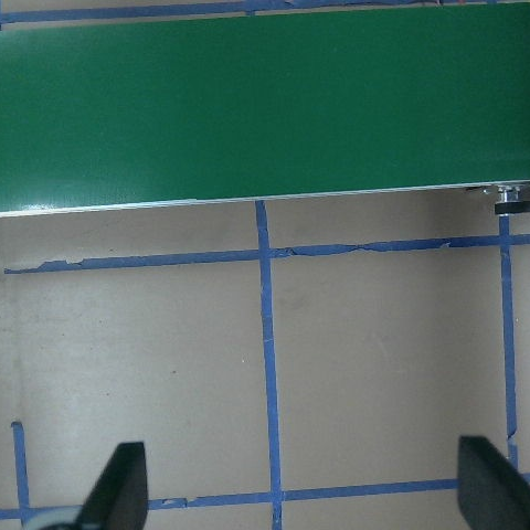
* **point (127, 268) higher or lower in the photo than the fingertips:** Higher
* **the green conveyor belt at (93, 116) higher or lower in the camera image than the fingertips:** Higher
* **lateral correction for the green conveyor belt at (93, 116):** Left
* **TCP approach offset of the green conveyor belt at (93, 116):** 28.1 cm
